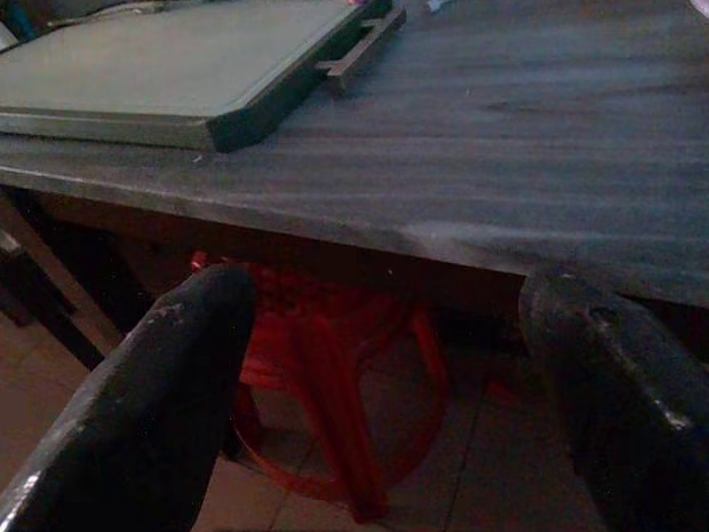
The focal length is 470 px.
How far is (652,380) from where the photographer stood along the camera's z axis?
2.49 inches

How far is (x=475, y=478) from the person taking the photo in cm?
78.1

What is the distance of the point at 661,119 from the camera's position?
21.8cm

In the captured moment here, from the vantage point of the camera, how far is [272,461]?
0.85 meters

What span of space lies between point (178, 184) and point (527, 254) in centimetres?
18.4

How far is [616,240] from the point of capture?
169 mm

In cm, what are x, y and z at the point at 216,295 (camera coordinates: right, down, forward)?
(-2.4, 0.5, 8.3)

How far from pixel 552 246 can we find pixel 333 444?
19.75 inches

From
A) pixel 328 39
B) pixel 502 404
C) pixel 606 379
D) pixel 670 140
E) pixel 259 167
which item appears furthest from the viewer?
pixel 502 404

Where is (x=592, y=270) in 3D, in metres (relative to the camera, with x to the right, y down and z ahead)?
(0.087, 0.002, 0.169)

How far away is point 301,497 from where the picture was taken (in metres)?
0.81

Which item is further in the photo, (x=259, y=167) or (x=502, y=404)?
(x=502, y=404)

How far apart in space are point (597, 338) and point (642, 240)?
0.381ft

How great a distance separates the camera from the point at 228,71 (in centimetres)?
31.3

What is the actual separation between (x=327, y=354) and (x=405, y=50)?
11.89 inches

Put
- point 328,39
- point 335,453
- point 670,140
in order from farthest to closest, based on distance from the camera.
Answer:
point 335,453 → point 328,39 → point 670,140

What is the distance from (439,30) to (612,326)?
0.34m

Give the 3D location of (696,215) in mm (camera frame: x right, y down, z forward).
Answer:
(127, -19, 170)

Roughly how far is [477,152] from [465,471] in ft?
2.32

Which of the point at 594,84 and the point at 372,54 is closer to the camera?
the point at 594,84

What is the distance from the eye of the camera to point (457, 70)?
29.8cm

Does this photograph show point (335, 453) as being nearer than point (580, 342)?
No

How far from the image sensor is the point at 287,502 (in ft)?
2.65
